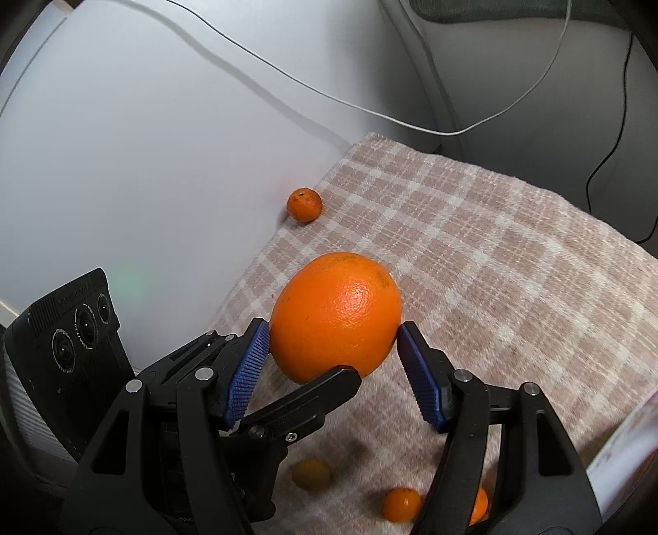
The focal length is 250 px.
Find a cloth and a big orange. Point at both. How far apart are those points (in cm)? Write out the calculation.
Cloth: pixel (513, 281), depth ≈ 14.5 cm
Big orange: pixel (337, 312), depth ≈ 10.3 cm
Gap across the image ≈ 12.6 cm
Depth gap = 14.5 - 10.3 = 4.2 cm
Distance = sqrt(gap across the image^2 + depth gap^2) = sqrt(12.6^2 + 4.2^2) = 13.3 cm
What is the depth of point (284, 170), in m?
0.277
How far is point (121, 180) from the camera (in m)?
0.170
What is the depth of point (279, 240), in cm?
29.1
